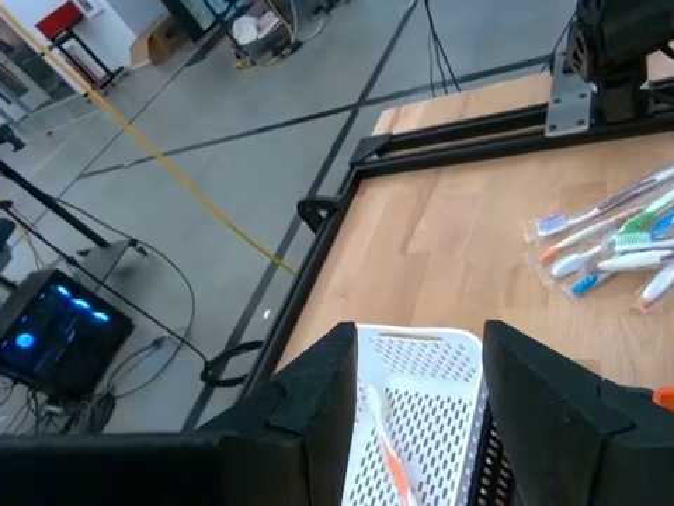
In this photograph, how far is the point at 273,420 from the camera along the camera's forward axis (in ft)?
0.205

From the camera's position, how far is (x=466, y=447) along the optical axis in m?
0.292

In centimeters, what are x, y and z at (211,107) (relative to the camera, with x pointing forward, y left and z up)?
(434.7, 115.9, 135.4)

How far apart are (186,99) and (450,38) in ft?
10.413

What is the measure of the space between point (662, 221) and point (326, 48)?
388.8cm

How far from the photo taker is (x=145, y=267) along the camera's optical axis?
287.3cm

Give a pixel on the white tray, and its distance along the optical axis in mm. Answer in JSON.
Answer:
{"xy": [420, 380], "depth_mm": 429}

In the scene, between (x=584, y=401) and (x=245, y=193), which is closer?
(x=584, y=401)

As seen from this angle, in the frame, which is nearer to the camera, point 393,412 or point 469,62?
point 393,412

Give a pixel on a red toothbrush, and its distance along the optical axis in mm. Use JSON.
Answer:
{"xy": [392, 464], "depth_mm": 380}

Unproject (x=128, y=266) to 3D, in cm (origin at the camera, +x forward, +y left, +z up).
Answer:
(300.0, 131.8, -8.6)

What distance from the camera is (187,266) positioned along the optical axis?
8.590 feet

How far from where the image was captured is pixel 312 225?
71.0 centimetres

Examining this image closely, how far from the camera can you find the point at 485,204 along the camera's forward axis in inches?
21.30

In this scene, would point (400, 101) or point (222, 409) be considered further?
point (400, 101)

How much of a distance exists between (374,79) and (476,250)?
2771 mm

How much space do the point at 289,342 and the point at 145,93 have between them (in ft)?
20.291

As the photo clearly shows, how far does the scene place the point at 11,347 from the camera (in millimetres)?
2085

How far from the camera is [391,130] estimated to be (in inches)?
29.50
